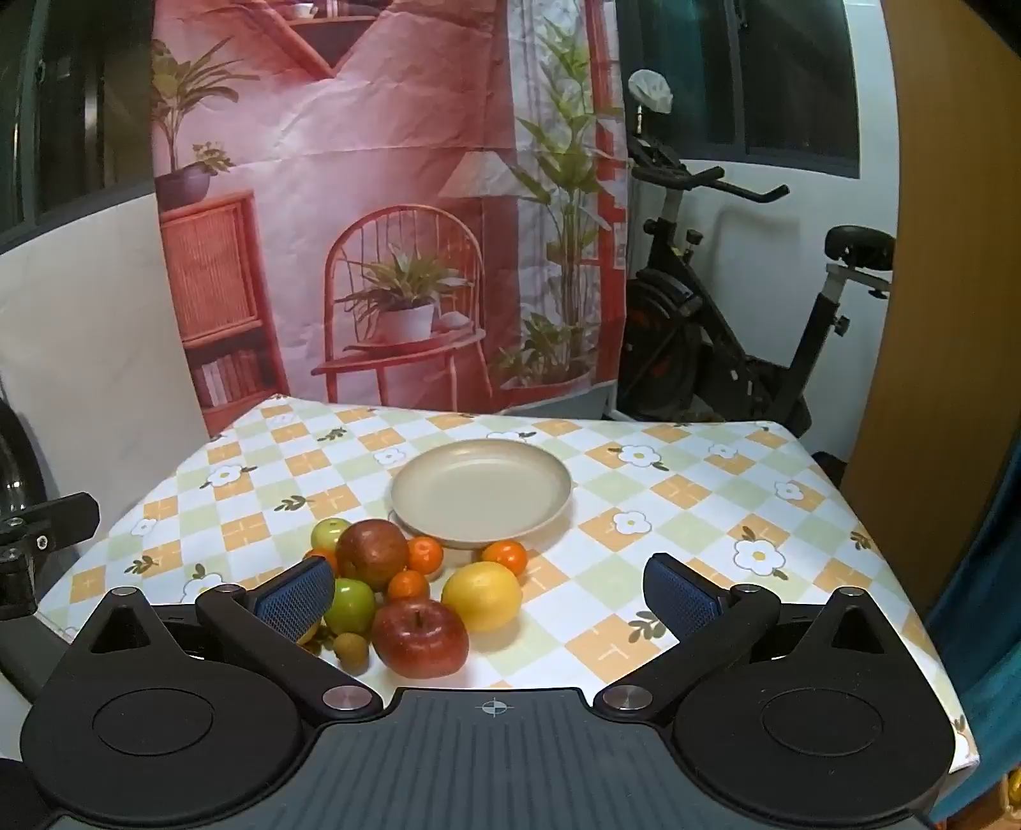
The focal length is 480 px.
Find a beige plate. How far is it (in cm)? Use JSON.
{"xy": [466, 494], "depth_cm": 54.1}
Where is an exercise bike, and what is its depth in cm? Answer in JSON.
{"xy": [686, 367], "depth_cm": 141.8}
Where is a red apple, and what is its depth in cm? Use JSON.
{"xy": [420, 638], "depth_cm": 30.9}
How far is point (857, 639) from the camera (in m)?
0.064
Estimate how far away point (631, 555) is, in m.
0.443
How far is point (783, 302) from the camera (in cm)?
128.2
